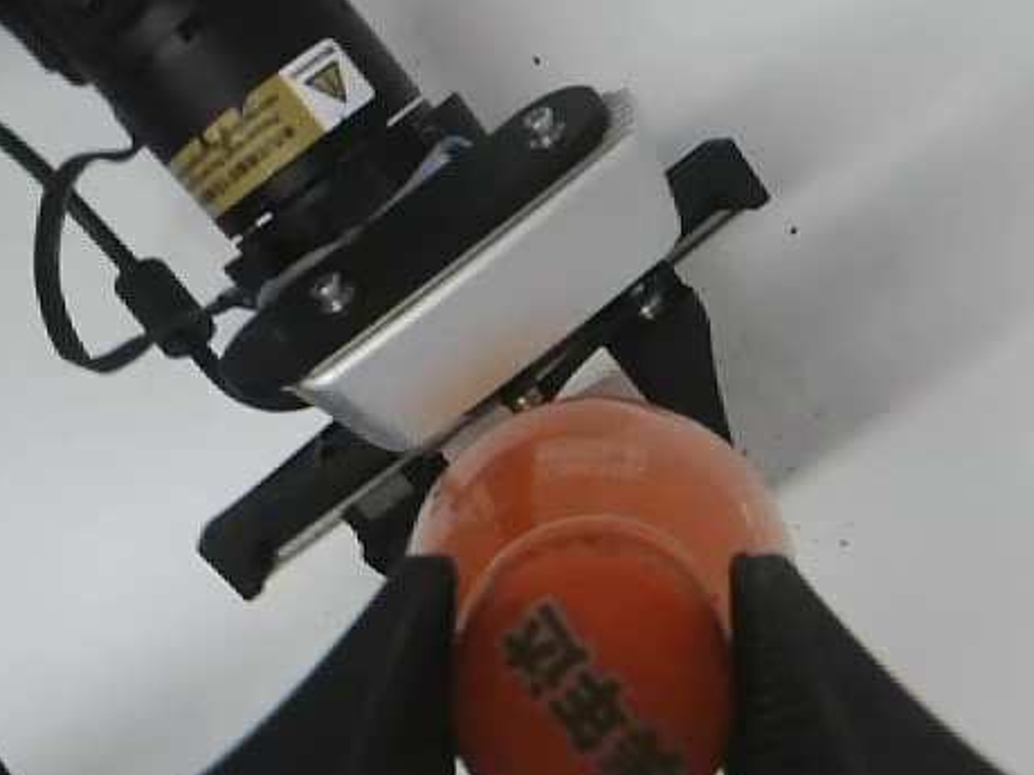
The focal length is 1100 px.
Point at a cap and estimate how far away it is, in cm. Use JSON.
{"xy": [596, 722], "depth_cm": 10.4}
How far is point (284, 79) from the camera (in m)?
0.22
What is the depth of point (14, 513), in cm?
35.1
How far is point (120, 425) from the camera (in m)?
0.35
